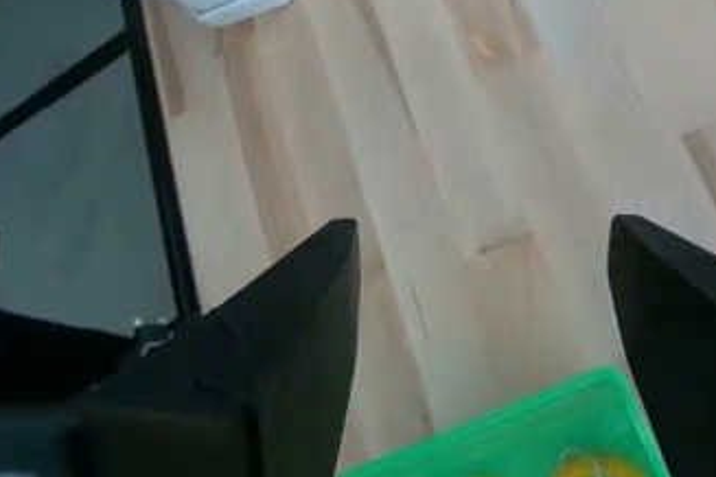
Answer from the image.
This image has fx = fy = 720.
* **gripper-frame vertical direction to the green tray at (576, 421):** Down.
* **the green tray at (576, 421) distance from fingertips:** 268 mm.
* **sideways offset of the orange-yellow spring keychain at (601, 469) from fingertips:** Right by 70 mm.
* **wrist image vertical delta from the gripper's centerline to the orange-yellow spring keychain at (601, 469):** Down by 209 mm.
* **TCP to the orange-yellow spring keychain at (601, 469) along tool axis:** 162 mm.
